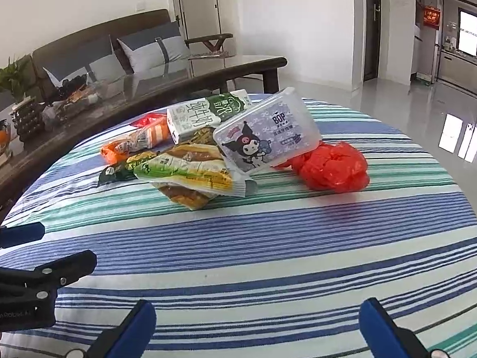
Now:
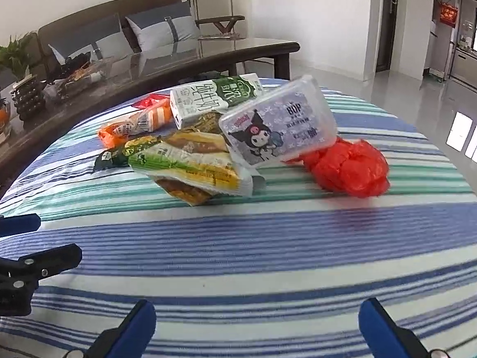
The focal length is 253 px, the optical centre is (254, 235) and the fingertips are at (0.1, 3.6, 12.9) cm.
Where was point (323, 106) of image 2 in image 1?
[306, 114]
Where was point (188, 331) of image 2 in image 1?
[193, 316]
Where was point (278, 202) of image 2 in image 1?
[270, 203]
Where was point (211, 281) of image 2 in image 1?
[213, 272]
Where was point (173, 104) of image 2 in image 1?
[170, 121]
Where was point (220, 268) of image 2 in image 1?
[221, 261]
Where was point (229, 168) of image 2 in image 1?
[224, 172]
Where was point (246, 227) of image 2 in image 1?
[242, 226]
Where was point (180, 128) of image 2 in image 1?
[178, 142]
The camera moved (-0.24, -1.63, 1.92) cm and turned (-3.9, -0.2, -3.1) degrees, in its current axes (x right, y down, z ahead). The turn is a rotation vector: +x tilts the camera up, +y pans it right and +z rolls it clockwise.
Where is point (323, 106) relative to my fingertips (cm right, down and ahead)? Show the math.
Same point in image 1: (306, 114)
Lens distortion: too large to triangulate
Estimated depth ≈ 17.2 cm
Right of the camera ≈ 5.3 cm
Down from the camera ≈ -9.9 cm
Offset = (right, down, depth) − fingertips = (5.3, -9.9, 17.2) − (0.1, 3.6, 12.9) = (5.2, -13.5, 4.3) cm
Is that point where the fingertips would close? no
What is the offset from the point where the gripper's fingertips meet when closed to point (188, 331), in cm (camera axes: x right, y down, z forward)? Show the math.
Same point in image 1: (193, 316)
Lens distortion: small
With the camera's turn undone = (193, 316) rotated by (3.9, 0.2, 3.1) degrees = (191, 294)
Shift in y = 294 − 331 = -37 px
Pixels from centre = 294 − 235 = 59 px
Depth = (focal length × move down − pixels from centre × move ahead) / shift = (253 × (-1.63) − 59 × 1.92) / (-37) = (-412.39 − 113.28) / (-37) = -525.67 / (-37) = 14.2 cm
Right of the camera ≈ -4.0 cm
Down from the camera ≈ 5.8 cm
Offset = (right, down, depth) − fingertips = (-4.0, 5.8, 14.2) − (0.1, 3.6, 12.9) = (-4.1, 2.2, 1.3) cm
Is that point where the fingertips would close? no
